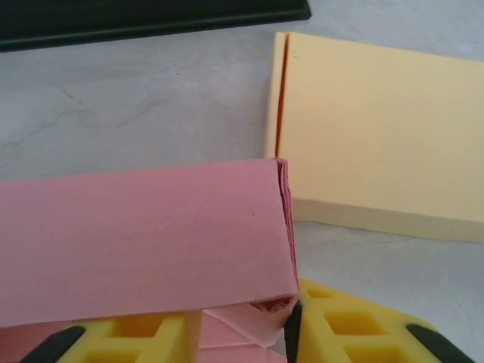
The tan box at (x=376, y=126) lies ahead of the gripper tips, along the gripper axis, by 91 millimetres.
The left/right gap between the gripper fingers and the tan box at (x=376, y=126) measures 74 millimetres to the right.
